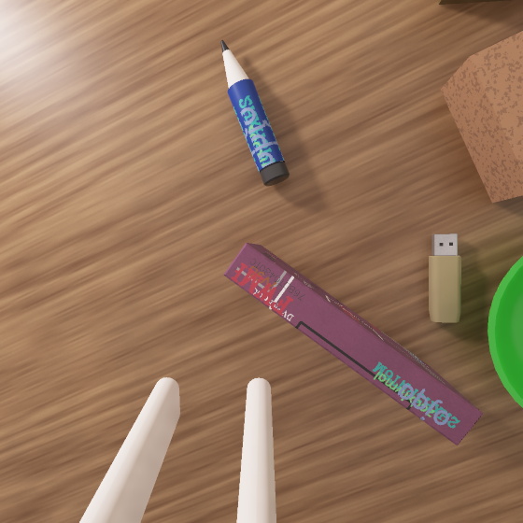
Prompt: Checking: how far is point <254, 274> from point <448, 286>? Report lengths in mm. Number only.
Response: 113

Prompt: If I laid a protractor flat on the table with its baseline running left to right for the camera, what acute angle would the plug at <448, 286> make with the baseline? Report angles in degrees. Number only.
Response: 89

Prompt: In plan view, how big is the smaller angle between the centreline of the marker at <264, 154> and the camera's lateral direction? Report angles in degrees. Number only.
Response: 68

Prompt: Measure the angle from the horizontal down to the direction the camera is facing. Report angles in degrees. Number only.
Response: 84

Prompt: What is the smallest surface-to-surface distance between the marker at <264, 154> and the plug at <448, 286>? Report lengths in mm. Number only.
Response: 86

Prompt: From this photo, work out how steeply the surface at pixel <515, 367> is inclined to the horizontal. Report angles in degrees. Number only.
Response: 45

